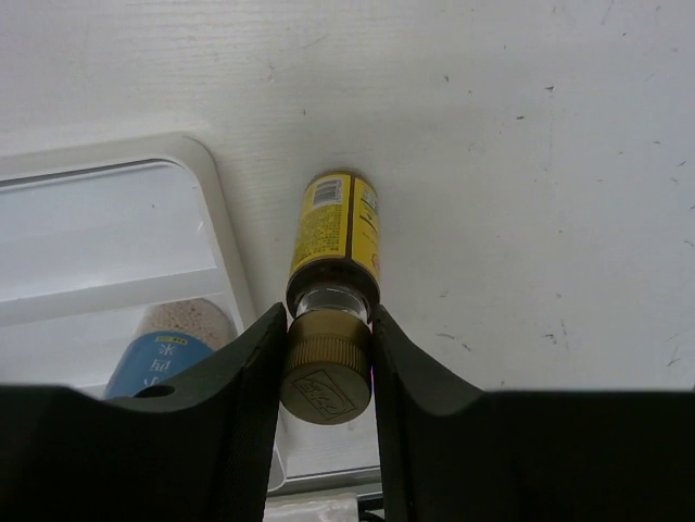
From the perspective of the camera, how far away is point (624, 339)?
344mm

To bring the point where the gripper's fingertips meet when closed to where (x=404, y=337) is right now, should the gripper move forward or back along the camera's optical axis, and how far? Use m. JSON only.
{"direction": "back", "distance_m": 0.041}

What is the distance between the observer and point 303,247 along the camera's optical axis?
0.581ft

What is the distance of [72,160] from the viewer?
223 mm

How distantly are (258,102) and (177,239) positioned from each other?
96 millimetres

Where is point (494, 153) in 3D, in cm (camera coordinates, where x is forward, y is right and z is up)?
(25.9, 9.0, 6.9)

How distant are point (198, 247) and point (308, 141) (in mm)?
95

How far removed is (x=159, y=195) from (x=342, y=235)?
5.18 inches

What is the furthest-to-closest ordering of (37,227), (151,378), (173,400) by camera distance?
1. (37,227)
2. (151,378)
3. (173,400)

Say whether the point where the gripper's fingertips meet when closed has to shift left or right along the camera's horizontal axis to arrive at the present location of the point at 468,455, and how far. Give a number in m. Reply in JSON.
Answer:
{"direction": "right", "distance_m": 0.019}

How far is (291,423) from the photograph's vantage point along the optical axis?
0.35 metres

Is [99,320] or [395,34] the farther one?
[99,320]

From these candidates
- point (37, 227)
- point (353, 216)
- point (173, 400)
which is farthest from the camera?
point (37, 227)

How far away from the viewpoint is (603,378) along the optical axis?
14.29 inches

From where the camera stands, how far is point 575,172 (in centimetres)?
26.9

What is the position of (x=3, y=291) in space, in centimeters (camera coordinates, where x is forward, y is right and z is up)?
(26.5, -21.7, -1.5)

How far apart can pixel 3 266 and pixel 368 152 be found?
0.23 m

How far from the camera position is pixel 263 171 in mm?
251

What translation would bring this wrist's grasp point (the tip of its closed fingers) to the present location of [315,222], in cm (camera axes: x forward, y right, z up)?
(3.9, -0.8, 3.7)

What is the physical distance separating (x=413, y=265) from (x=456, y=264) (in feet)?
0.10

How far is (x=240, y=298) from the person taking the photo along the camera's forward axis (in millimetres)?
258

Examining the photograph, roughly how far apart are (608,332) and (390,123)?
246 millimetres

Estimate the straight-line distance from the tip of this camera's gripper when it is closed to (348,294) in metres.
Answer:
0.01

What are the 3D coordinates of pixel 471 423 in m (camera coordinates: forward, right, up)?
(0.042, 0.012, -0.015)

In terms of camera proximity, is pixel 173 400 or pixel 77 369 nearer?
pixel 173 400

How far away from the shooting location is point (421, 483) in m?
0.06
